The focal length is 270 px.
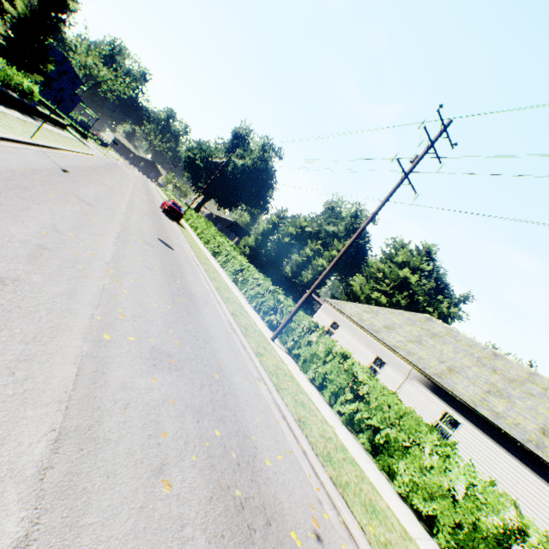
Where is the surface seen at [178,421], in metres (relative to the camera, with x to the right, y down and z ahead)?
(-1.29, 1.98, 3.70)

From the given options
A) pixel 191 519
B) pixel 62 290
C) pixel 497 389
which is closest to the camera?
pixel 191 519

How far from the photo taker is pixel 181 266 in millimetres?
12211

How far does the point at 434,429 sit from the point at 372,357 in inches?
460

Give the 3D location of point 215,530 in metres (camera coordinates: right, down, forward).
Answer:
(-0.59, 2.56, 2.74)

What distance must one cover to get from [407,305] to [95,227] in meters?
52.5

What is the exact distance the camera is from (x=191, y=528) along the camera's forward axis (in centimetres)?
259

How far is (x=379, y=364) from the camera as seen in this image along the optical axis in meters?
18.8

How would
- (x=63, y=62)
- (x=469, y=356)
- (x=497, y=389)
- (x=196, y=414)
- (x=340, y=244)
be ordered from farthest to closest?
(x=63, y=62)
(x=340, y=244)
(x=469, y=356)
(x=497, y=389)
(x=196, y=414)

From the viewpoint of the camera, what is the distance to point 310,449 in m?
5.47

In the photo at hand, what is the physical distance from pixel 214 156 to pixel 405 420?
182 ft

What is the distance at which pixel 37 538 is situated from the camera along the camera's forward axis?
5.99 ft

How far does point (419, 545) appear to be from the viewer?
207 inches

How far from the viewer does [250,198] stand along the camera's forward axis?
217 feet

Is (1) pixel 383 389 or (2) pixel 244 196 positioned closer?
(1) pixel 383 389

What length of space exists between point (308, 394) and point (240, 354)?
2674mm

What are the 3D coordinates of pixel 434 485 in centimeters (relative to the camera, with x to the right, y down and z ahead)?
(364, 481, 625)

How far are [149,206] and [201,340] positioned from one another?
69.6 ft

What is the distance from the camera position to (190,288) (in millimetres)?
10070

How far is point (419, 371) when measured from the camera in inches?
636

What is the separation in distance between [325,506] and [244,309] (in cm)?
948

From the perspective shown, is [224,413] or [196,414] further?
[224,413]

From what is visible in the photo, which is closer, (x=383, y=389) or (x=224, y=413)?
(x=224, y=413)
